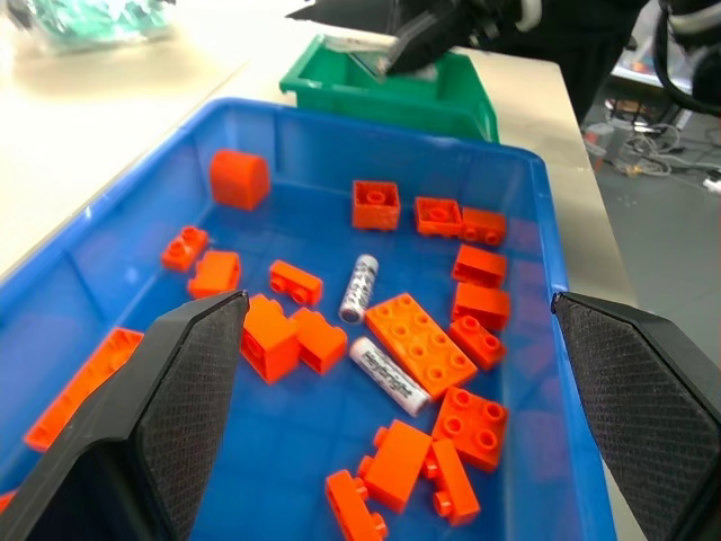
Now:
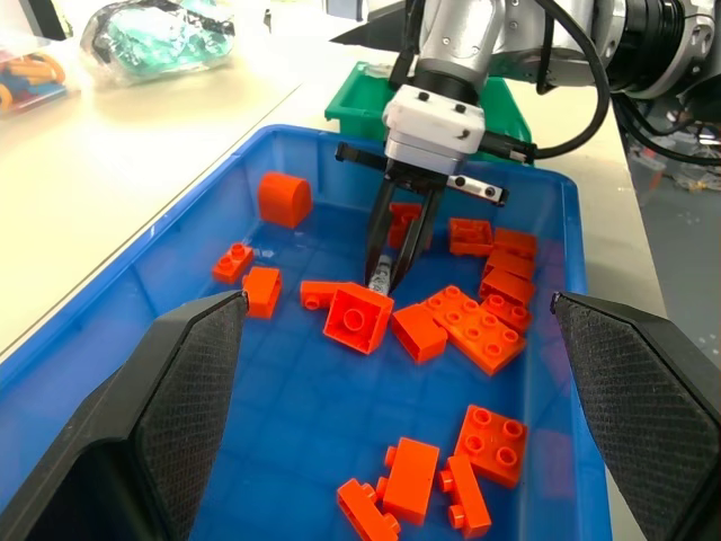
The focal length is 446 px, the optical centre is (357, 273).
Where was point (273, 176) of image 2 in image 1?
[225, 154]
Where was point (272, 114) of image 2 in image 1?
[220, 90]
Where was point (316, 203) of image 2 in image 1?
[273, 183]
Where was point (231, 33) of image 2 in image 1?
[172, 2]
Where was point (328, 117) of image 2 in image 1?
[283, 90]
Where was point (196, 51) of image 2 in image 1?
[132, 19]
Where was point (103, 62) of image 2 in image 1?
[22, 27]
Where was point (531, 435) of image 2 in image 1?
[513, 418]
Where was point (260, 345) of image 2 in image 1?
hidden
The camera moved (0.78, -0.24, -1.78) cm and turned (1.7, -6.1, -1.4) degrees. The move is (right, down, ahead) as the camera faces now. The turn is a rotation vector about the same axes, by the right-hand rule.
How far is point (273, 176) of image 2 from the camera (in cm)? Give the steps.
Same point in image 1: (225, 154)
Lens distortion: small
With the camera's turn undone = (225, 154) rotated by (-1.7, 6.1, 1.4) degrees = (279, 168)
Parallax in y = 168 - 176 = -8 px, too small to triangulate
Estimated depth ≈ 33.7 cm
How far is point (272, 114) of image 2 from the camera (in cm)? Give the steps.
Same point in image 1: (220, 90)
Lens distortion: small
With the camera's turn undone = (220, 90) rotated by (-1.7, 6.1, 1.4) degrees = (276, 107)
Parallax in y = 107 - 114 = -7 px, too small to triangulate
Estimated depth ≈ 52.3 cm
